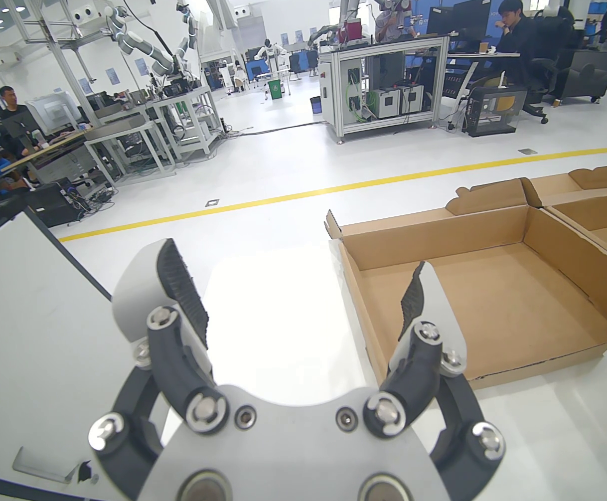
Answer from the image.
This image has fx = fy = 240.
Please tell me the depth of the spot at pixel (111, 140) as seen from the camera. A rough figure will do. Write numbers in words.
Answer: three hundred nineteen centimetres
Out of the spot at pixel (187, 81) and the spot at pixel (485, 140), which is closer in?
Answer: the spot at pixel (485, 140)
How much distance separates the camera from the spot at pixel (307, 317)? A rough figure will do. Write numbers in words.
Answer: thirty-five centimetres
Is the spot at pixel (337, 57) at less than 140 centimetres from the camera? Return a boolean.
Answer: false
